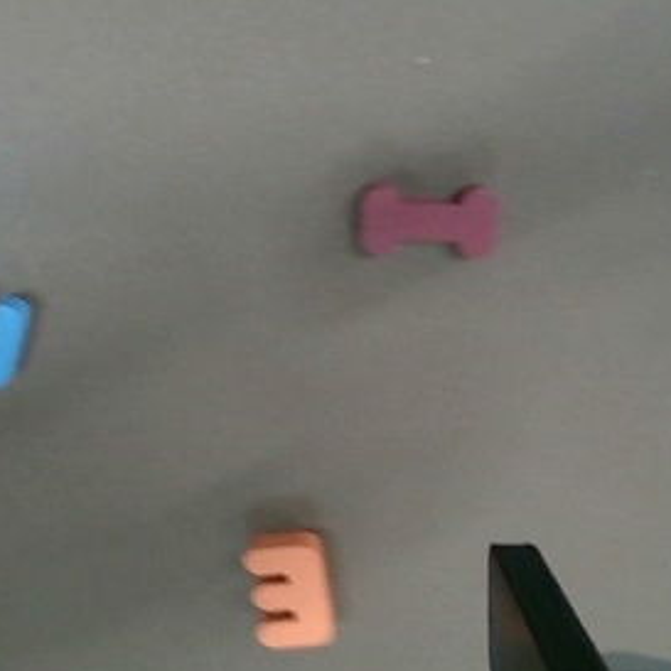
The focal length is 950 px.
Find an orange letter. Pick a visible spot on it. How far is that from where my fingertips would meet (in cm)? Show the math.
Where the fingertips would meet: at (208, 564), depth ≈ 16.4 cm
Orange letter: at (291, 596), depth ≈ 25.9 cm
Forward = object depth - fingertip depth = 25.9 - 16.4 = 9.5 cm
Right of the fingertips ≈ 1.6 cm
Down from the fingertips ≈ 4.4 cm
Straight-line distance = sqrt(forward^2 + right^2 + down^2) = sqrt(9.5^2 + 1.6^2 + 4.4^2) = 10.6 cm
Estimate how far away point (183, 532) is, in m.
0.27
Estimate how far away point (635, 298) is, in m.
0.24
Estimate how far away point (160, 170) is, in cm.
24.1
